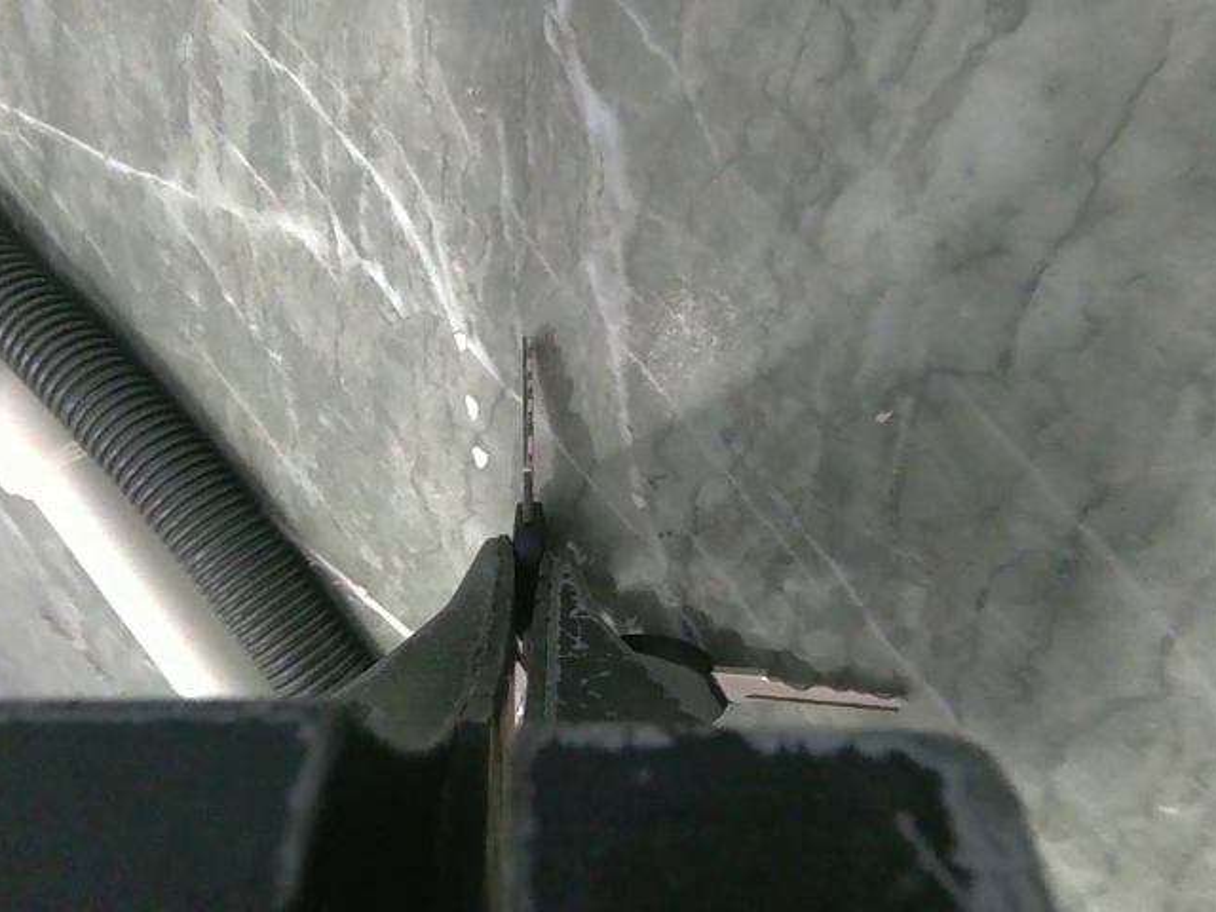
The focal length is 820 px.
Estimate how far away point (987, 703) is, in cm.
12.1
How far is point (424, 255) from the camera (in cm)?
14.4
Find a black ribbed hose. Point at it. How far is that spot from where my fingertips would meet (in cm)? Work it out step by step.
Where the fingertips would meet: pixel (538, 557), depth ≈ 14.9 cm
Black ribbed hose: pixel (50, 337), depth ≈ 21.3 cm
Ahead = object depth - fingertip depth = 21.3 - 14.9 = 6.4 cm
Right of the fingertips ≈ -13.1 cm
Down from the fingertips ≈ -5.0 cm
Total distance = sqrt(ahead^2 + right^2 + down^2) = sqrt(6.4^2 + (-13.1)^2 + (-5.0)^2) = 15.4 cm
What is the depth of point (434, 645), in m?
0.094
